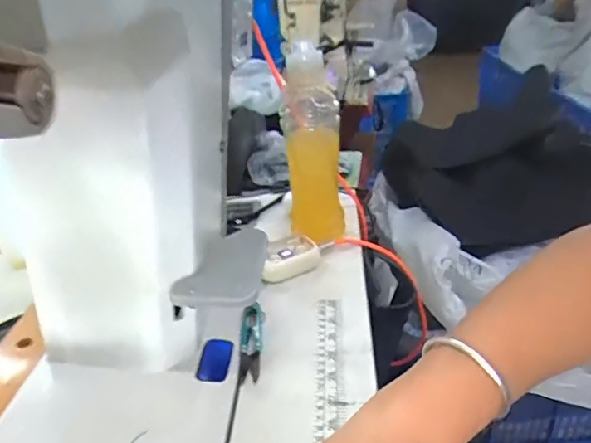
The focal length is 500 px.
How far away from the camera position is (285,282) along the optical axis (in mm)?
558

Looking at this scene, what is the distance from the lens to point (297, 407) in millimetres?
417

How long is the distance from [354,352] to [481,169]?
50.9 centimetres

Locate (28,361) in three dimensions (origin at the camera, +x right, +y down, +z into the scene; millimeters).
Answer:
(-242, 127, 458)

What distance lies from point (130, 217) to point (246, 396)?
0.591 feet

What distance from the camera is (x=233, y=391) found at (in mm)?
430

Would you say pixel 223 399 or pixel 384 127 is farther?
pixel 384 127

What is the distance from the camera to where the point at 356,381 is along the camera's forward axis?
432mm

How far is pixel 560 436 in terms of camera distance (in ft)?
2.909

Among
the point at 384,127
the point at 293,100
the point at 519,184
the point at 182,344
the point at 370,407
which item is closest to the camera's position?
the point at 370,407

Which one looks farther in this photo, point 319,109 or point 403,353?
point 403,353

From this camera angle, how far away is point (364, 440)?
264mm

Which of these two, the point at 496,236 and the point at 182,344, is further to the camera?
the point at 496,236

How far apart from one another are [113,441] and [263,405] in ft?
0.388

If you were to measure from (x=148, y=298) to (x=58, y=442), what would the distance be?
120 millimetres

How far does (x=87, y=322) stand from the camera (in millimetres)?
417

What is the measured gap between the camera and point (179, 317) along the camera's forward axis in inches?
17.18

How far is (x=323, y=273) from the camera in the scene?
22.49 inches

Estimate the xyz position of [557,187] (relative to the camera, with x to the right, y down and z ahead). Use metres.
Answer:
(0.450, -0.058, 0.868)

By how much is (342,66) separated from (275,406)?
122.0 centimetres

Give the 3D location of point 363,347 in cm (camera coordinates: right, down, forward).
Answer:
(6.3, 11.7, 47.0)

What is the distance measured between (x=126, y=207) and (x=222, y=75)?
17.0 centimetres

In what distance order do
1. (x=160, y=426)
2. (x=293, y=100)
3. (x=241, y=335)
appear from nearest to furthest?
(x=160, y=426)
(x=241, y=335)
(x=293, y=100)
